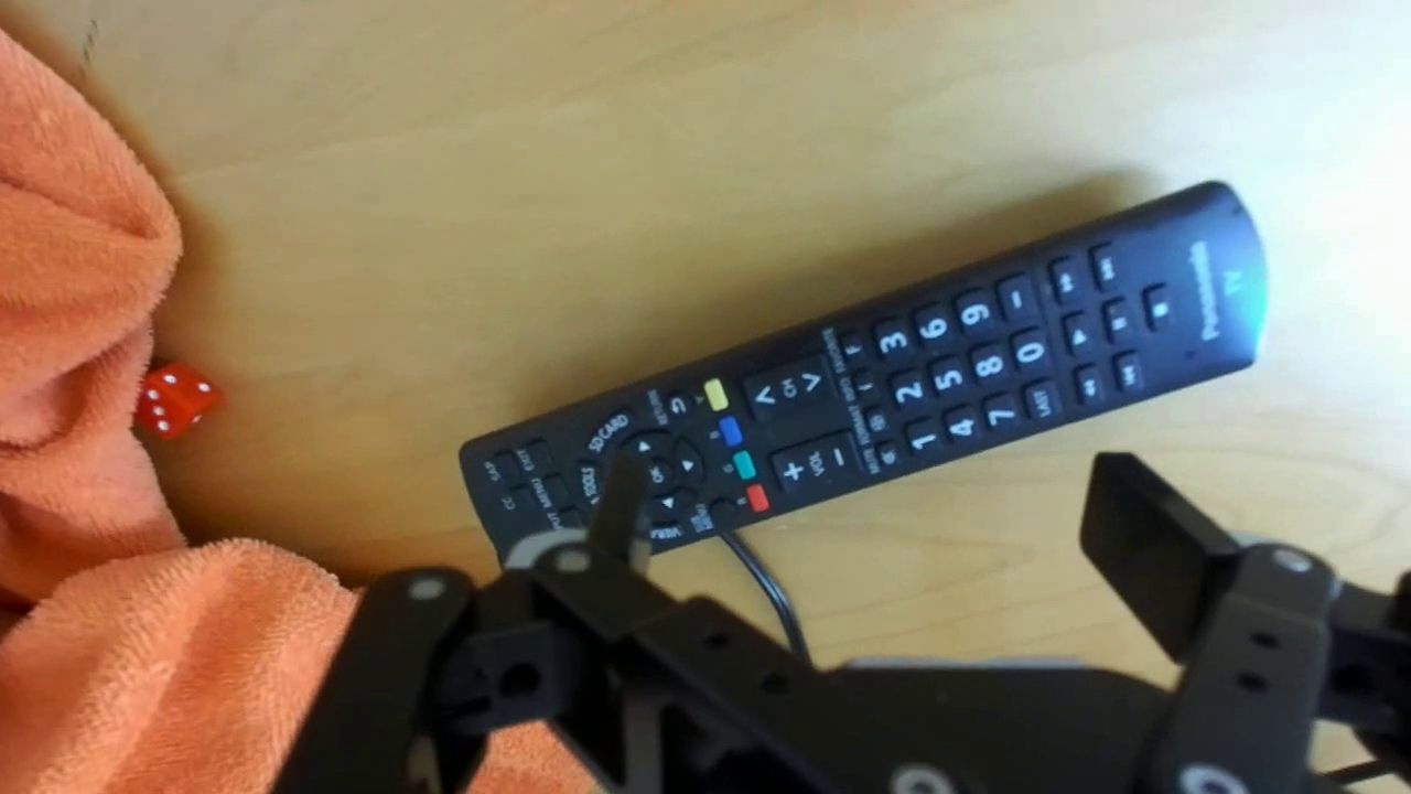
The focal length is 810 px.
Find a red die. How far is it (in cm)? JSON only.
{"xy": [175, 399], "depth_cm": 23.9}
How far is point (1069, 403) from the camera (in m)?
0.211
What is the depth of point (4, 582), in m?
0.243
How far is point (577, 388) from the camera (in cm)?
24.6
